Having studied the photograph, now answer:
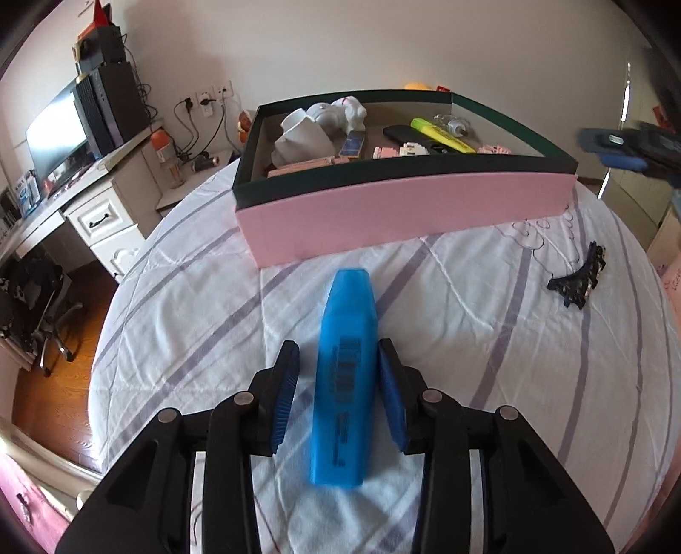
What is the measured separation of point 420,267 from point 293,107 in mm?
271

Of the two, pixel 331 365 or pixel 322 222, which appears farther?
pixel 322 222

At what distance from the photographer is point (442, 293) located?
13.9 centimetres

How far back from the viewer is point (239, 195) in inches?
5.07

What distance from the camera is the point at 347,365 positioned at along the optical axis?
10.1cm

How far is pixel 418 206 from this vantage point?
0.151 m

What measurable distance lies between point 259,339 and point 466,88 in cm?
159.6

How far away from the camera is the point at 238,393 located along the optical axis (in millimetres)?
77

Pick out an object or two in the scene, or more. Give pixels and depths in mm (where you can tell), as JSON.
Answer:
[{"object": "pink box", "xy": [404, 209], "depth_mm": 152}, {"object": "black hair clip", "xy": [581, 279]}, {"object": "blue highlighter", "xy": [345, 375], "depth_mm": 99}, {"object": "monitor", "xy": [55, 132]}]

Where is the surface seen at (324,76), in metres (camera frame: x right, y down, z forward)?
(-0.048, -0.930, 0.929)

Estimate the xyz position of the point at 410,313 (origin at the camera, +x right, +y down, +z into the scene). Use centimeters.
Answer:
(3.9, 1.7, 13.3)

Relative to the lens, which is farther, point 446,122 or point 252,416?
point 446,122

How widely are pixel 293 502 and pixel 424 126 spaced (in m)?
0.366

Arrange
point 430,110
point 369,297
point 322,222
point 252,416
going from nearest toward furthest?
point 252,416, point 369,297, point 322,222, point 430,110

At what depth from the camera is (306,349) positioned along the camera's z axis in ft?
0.408

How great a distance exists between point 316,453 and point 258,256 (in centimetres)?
11.6

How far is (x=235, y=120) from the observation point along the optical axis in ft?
3.273

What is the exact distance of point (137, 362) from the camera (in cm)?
12.1
